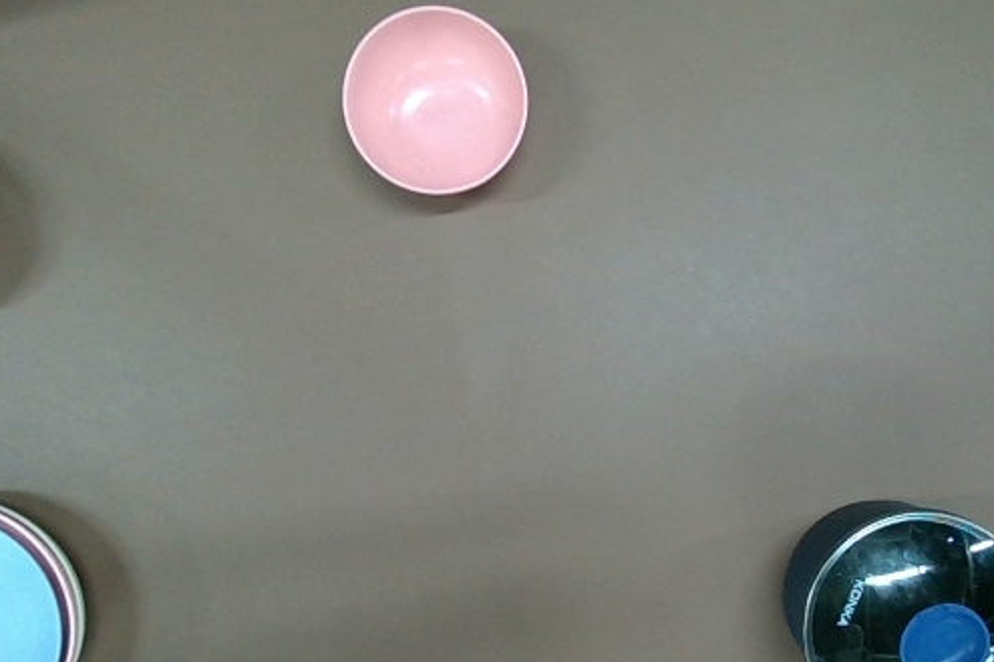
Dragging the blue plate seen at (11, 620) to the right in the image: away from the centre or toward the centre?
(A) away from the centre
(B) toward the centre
B
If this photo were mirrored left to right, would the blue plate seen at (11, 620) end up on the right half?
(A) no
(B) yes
B
